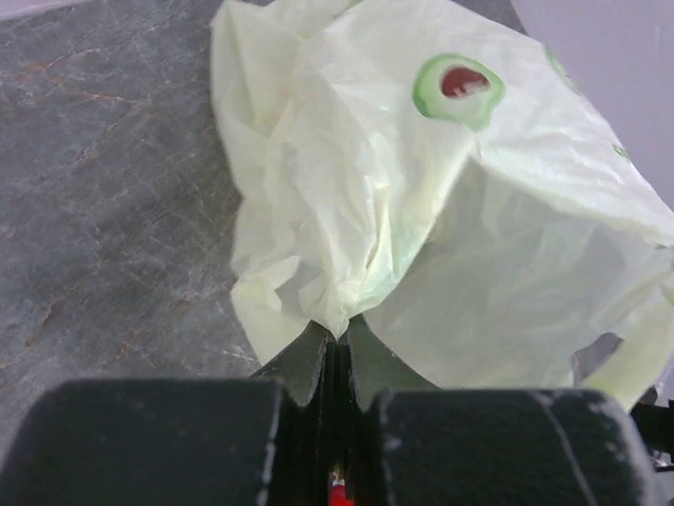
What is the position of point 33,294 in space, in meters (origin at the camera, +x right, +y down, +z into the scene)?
(-0.236, 0.031, 0.311)

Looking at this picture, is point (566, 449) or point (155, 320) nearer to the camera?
point (566, 449)

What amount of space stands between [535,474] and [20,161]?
0.40 m

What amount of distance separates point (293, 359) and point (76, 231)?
0.32 metres

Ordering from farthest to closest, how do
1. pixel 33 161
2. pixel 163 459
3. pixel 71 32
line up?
pixel 71 32 > pixel 33 161 > pixel 163 459

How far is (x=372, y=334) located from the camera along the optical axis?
0.11 meters

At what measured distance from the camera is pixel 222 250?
38.4 centimetres

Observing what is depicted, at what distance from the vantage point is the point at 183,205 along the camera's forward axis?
0.37 metres

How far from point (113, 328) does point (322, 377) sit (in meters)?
0.31

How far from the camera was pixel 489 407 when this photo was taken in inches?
1.34

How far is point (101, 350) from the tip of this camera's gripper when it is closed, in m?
0.27

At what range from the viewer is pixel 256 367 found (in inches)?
15.03

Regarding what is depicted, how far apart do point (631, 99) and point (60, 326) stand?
2.657ft

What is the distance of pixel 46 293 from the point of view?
315 millimetres

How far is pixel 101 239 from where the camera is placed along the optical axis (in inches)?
13.32

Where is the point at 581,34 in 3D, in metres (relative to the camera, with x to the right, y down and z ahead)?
(0.379, -0.349, 0.647)

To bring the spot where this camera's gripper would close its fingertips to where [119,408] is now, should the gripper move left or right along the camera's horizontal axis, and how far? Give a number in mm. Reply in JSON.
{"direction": "left", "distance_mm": 17}

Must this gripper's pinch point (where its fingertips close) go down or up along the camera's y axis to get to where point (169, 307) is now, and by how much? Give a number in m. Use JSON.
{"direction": "down", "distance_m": 0.027}

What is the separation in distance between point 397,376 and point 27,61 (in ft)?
1.34

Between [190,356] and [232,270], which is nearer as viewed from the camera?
[190,356]

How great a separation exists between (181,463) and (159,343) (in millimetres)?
352

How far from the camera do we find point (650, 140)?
65.8cm

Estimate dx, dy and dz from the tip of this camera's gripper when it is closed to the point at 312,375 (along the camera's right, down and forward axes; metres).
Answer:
(-0.004, 0.006, -0.067)

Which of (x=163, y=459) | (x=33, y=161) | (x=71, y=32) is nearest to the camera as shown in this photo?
(x=163, y=459)

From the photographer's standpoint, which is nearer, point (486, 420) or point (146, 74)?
point (486, 420)

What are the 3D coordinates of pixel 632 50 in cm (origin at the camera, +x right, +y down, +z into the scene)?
(43.5, -30.7, 61.4)

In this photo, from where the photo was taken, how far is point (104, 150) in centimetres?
34.9
